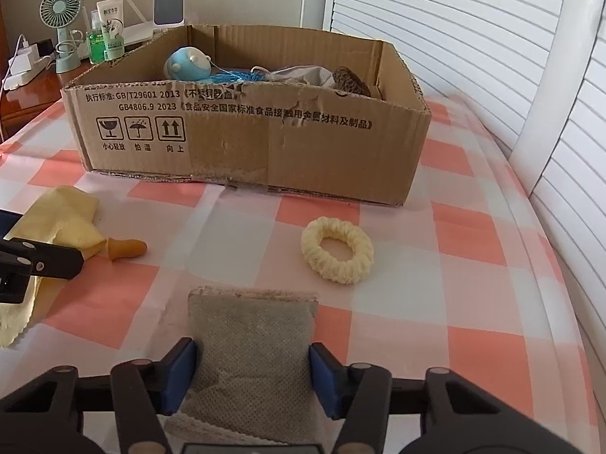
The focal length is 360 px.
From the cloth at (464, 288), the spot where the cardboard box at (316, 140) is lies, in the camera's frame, 92mm left, 92mm up and 16mm forward.
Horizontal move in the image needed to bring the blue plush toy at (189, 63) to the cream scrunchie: right.
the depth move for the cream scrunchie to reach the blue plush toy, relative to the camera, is farther
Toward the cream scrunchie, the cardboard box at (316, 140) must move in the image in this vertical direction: down.
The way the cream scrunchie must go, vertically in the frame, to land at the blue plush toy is up.
